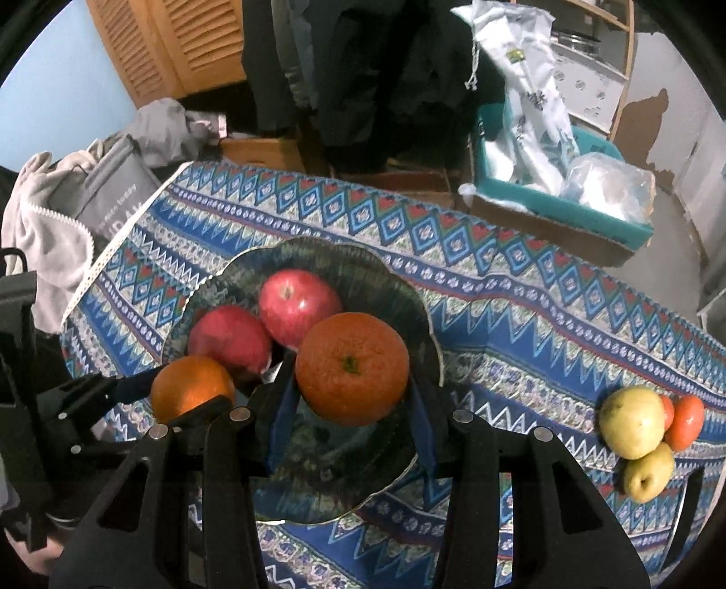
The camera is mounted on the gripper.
Taking depth into account, what's the distance between the surface at 358,296 and the surface at 451,345? No need to be exact.
Answer:
4 inches
Estimate the distance that separates the surface at 222,362 and the surface at 128,249. No need to be exact.
Answer:
12 inches
Give me the range from the camera to the surface at 492,142. No need to be exact.
Answer:
16 inches
The surface at 128,249 nearer to the lens than the surface at 358,296?
Answer:
no
Tell me how far into the scene the surface at 222,362 sits, measured from the camera. No need to be exact.
Answer:
8 inches
What depth would a depth sensor at the camera report for the surface at 451,345? No need to be exact.
Answer:
9 inches
Depth comparison between the surface at 149,98 and the surface at 247,345: which is farther?
Answer:
the surface at 149,98
Based on this photo, what's the distance between the surface at 149,98 and the surface at 247,345? No need to be exact.
Answer:
42 inches
